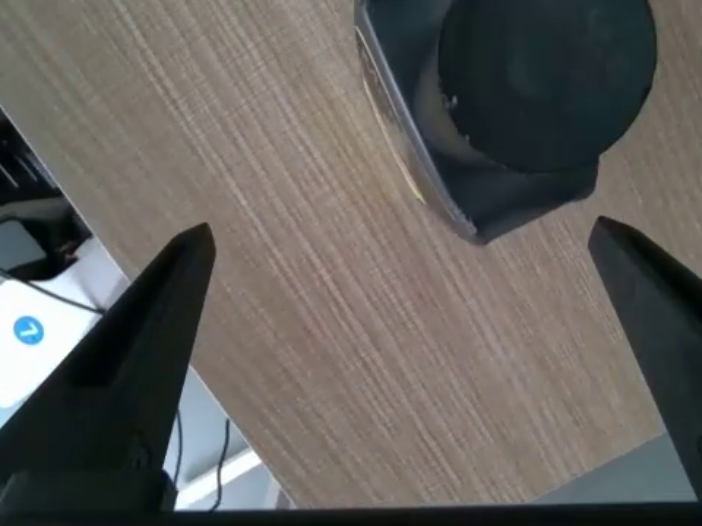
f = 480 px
The photo places the spot at pixel (563, 471) at a depth of 22.3 centimetres.
In this image, the depth of the spot at pixel (423, 272) is roughly 20.4 centimetres.
Between the spot at pixel (243, 92) and the spot at pixel (275, 447), the one lying at greater depth is the spot at pixel (275, 447).
The camera is separated from the spot at pixel (357, 269) by 20.5 centimetres.
The spot at pixel (503, 288) and the spot at pixel (275, 447) sit about 12.9 centimetres from each other.
